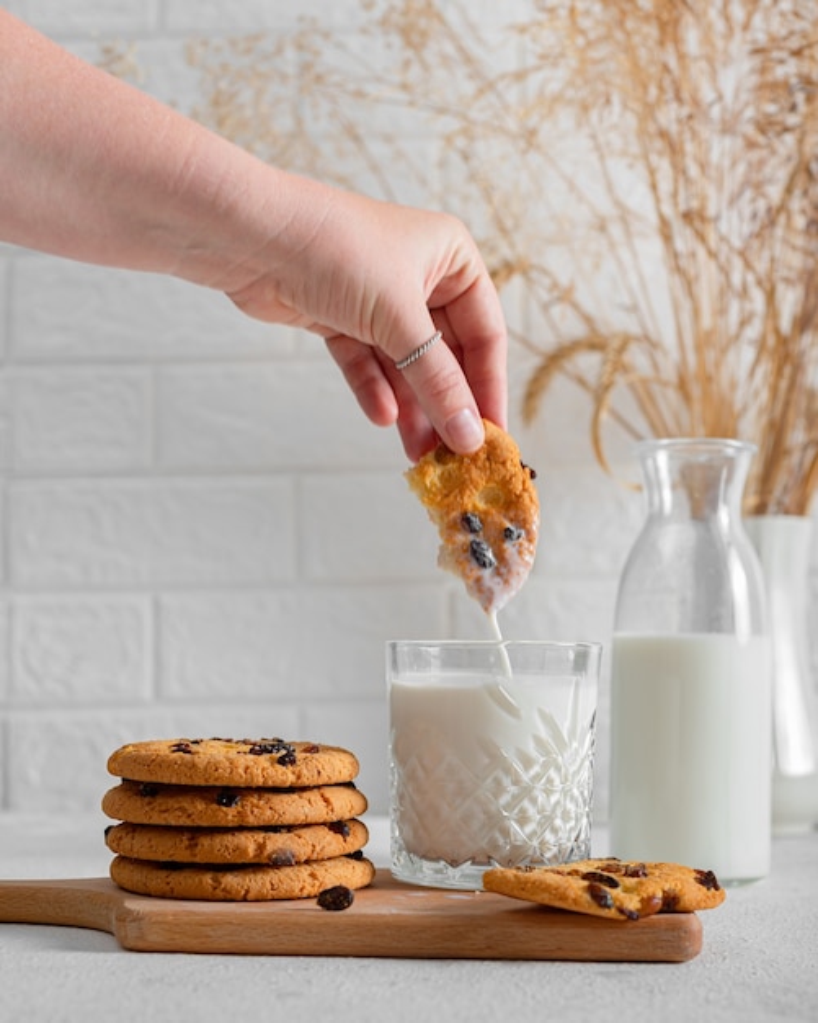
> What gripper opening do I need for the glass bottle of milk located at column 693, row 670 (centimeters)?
6.8 centimeters
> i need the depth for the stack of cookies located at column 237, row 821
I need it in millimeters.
758 millimeters
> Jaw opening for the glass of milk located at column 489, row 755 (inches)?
3.2 inches
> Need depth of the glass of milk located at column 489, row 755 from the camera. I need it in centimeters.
80.6 centimeters
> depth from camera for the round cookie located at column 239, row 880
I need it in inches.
29.9 inches
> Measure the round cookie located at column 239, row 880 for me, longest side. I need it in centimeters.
9.4 centimeters
